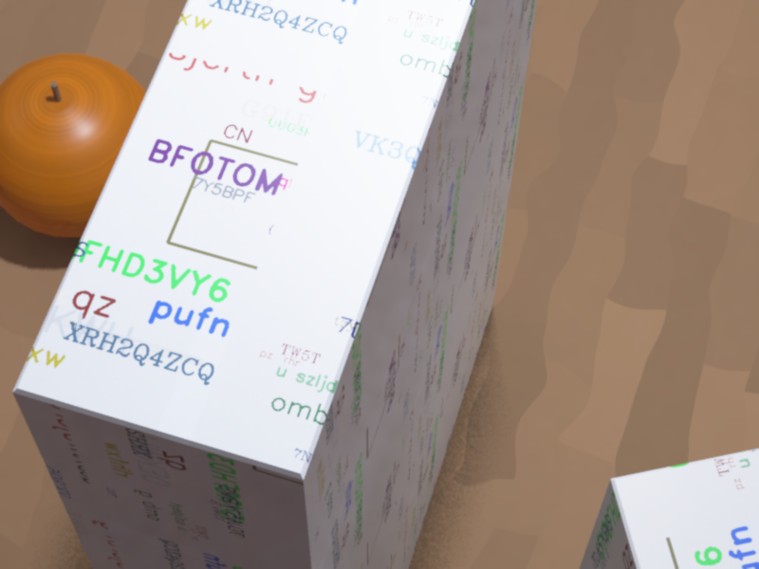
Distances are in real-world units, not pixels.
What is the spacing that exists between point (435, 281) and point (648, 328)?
0.249m

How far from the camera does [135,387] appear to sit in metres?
0.327

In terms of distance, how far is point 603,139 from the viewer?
0.718 m

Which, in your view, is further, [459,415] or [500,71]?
[459,415]

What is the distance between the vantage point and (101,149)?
2.121ft

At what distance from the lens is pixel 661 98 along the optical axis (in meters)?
0.727

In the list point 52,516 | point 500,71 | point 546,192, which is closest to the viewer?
point 500,71

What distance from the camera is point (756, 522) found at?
445 mm

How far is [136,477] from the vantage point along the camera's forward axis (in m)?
0.349

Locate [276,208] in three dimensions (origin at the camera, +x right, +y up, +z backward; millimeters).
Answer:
(-20, 15, -344)

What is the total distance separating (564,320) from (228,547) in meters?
0.328

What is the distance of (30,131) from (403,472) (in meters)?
0.220

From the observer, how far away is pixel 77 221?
2.161ft

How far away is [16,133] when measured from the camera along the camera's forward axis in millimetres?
646

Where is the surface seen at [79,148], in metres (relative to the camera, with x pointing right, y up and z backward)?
(-0.110, 0.050, -0.644)

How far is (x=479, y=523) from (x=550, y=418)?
0.050 m

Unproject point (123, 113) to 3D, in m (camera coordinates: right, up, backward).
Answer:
(-0.095, 0.064, -0.654)

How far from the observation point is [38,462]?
0.653m

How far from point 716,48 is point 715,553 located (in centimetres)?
34.6

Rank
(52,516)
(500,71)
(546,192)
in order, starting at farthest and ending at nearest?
(546,192)
(52,516)
(500,71)

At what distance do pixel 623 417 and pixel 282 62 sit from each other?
33.7cm

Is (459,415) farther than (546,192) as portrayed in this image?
No
